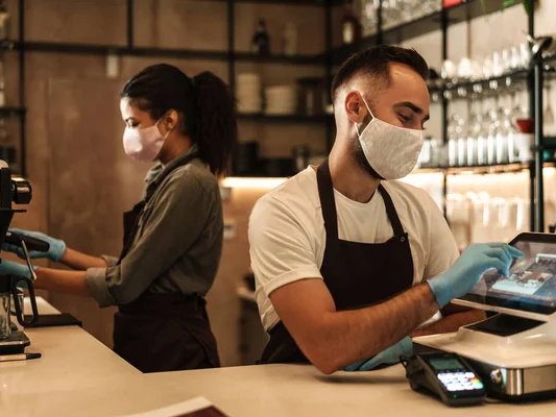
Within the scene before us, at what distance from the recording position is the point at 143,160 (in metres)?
2.99

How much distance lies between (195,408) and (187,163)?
146 cm

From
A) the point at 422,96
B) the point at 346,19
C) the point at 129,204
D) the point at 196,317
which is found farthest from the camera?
the point at 346,19

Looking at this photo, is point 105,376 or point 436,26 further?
point 436,26

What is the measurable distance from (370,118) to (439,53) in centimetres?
314

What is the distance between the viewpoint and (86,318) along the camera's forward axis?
461 cm

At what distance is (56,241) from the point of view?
9.82ft

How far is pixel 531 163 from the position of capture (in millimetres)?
3813

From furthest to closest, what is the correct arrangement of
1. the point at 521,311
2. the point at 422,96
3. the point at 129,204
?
the point at 129,204, the point at 422,96, the point at 521,311

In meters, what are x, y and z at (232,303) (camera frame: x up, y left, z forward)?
(-0.63, 0.30, 5.42)

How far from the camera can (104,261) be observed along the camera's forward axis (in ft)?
10.5

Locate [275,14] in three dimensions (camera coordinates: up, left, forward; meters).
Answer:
(1.45, 0.02, 6.15)

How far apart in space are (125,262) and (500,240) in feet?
7.71

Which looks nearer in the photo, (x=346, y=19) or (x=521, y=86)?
(x=521, y=86)

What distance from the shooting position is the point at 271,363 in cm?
200

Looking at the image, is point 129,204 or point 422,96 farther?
point 129,204

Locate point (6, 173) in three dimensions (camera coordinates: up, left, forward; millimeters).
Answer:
(82, 637, 1931)

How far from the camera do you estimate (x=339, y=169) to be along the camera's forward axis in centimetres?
206

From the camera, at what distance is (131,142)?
293 centimetres

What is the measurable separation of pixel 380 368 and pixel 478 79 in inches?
106

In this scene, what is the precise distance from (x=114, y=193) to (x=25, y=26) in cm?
149

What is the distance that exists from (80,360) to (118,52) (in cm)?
387

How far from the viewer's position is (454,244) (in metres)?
2.22
